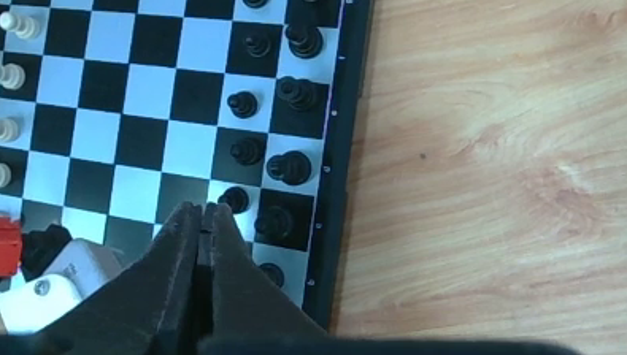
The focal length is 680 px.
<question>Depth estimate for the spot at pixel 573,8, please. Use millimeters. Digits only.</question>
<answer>372</answer>
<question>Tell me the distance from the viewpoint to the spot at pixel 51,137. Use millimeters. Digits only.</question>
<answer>421</answer>
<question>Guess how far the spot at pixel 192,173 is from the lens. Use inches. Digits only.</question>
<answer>16</answer>
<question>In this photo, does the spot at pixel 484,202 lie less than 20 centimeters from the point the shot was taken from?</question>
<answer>No</answer>
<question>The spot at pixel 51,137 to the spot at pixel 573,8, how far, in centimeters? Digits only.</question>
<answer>31</answer>
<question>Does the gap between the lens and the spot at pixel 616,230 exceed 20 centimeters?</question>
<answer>Yes</answer>
